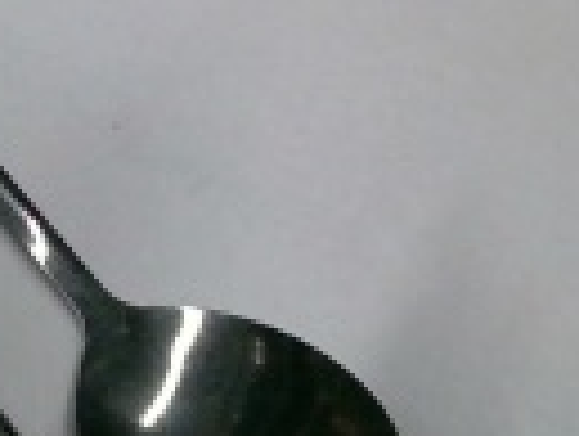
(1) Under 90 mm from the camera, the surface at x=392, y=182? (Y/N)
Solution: N
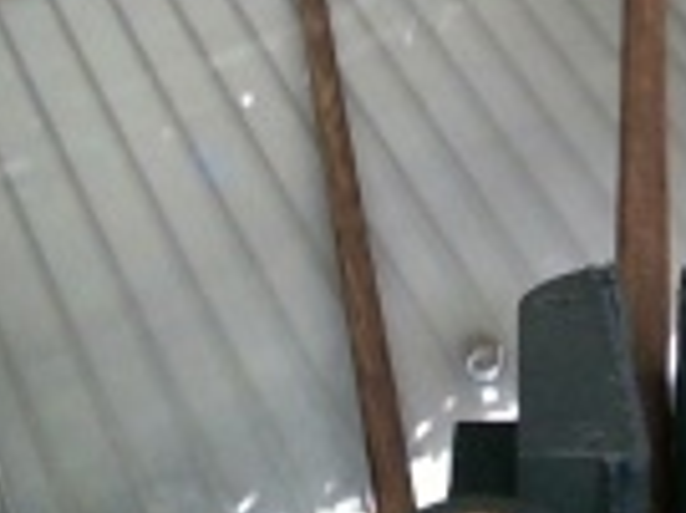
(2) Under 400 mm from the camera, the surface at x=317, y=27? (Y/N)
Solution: Y
